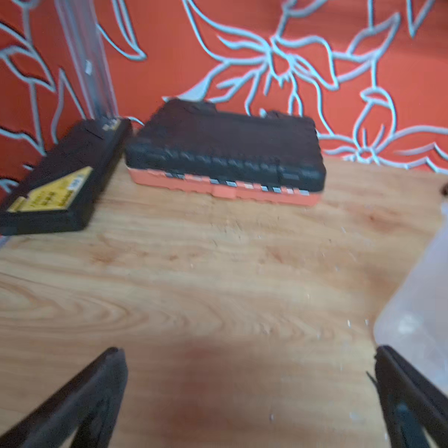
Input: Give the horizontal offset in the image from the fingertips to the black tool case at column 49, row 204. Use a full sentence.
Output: The lateral move that lines the hand up with the black tool case at column 49, row 204 is 8.6 inches left.
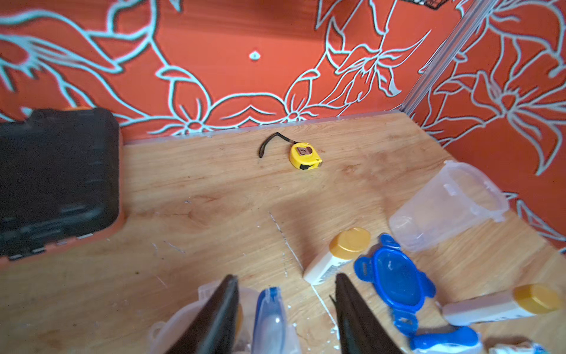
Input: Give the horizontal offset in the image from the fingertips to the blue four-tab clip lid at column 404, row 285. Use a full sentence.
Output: The lateral move that lines the hand up with the blue four-tab clip lid at column 404, row 285 is 6.9 inches right.
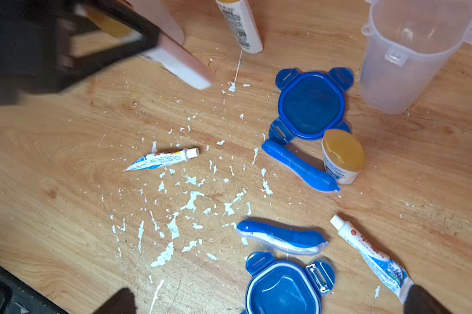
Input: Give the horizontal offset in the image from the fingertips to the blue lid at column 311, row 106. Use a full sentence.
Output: The lateral move that lines the hand up with the blue lid at column 311, row 106 is 1.9 inches right.
